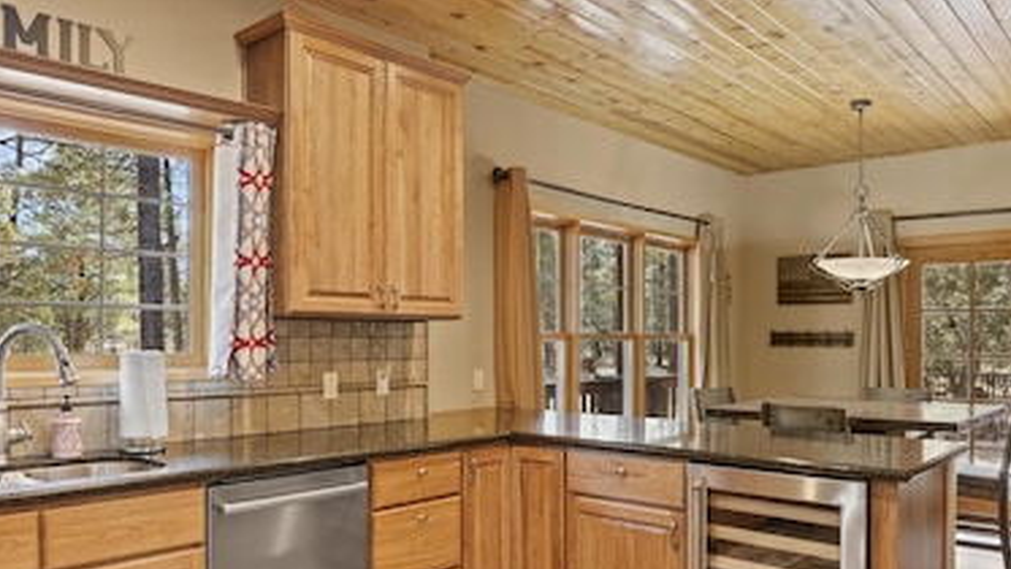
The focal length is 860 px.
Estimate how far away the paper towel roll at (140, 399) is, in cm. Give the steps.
Edges: (142, 348), (144, 449)
True size ≈ 32.8 cm
Apparent size = √((144 - 142)² + (449 - 348)²) = 101 px
Distance from the camera = focal length · true size / apparent size = 860 · 32.8 / 101 = 279.3 cm
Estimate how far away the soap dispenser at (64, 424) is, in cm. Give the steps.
Edges: (65, 396), (67, 459)
True size ≈ 19.5 cm
Apparent size = √((67 - 65)² + (459 - 396)²) = 63 px
Distance from the camera = focal length · true size / apparent size = 860 · 19.5 / 63 = 266.2 cm
